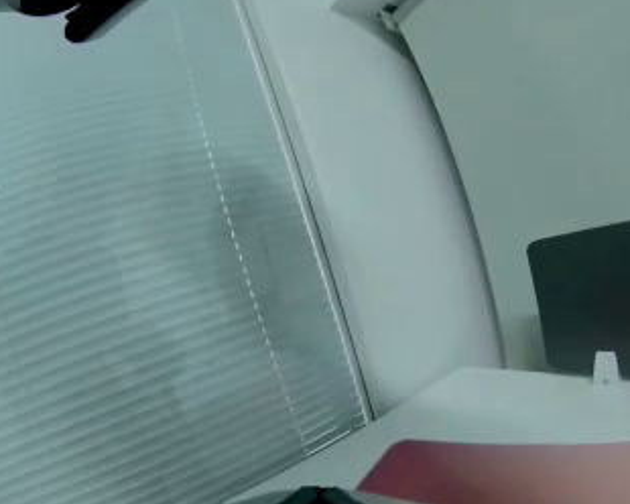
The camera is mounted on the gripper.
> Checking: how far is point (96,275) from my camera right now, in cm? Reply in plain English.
In this image, the depth of point (96,275) is roughly 43.8 cm.
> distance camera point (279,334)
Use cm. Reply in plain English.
In camera coordinates, point (279,334) has a depth of 54.6 cm.
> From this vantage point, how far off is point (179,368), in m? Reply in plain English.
Measured from the camera, point (179,368) is 0.453 m away.
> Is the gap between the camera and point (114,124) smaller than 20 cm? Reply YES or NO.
NO
